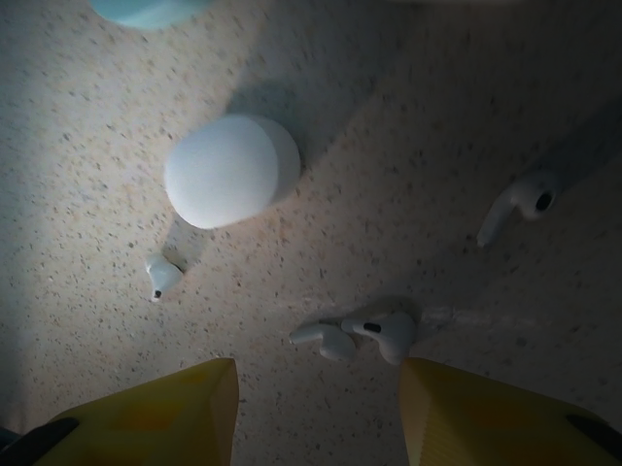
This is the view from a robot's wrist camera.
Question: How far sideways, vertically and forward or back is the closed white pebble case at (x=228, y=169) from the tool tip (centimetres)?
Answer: 3.4 cm to the left, 3.1 cm up, 7.3 cm forward.

